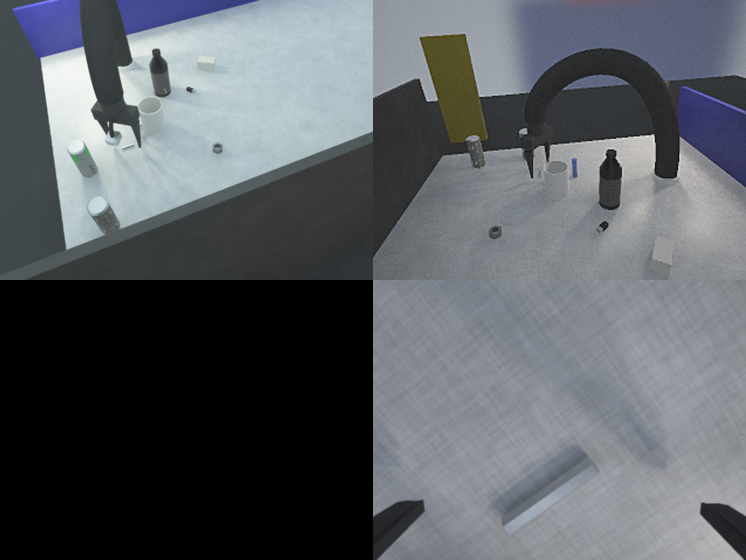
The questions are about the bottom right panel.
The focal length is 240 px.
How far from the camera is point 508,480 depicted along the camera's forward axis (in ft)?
0.317

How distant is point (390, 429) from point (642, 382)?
9.8cm

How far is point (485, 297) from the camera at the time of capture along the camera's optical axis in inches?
3.35

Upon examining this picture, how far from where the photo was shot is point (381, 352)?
0.290 feet

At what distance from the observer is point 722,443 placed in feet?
0.306

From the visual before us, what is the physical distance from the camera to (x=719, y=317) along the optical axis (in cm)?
8.5

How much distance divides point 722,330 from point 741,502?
0.068 metres

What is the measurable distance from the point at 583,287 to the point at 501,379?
0.044m

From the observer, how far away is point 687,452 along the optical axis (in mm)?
94

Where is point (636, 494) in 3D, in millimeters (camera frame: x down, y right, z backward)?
(30, 31, -97)

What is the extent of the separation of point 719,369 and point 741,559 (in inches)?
3.17

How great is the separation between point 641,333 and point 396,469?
0.108 m

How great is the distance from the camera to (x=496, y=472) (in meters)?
0.096

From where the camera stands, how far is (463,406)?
9.2 centimetres

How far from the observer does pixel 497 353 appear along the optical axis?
0.088 m

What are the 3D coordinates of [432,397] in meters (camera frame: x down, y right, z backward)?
(-0.008, -0.048, -0.091)

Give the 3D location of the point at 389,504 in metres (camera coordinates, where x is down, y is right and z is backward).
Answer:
(0.035, -0.070, -0.099)

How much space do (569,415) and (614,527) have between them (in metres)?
0.050
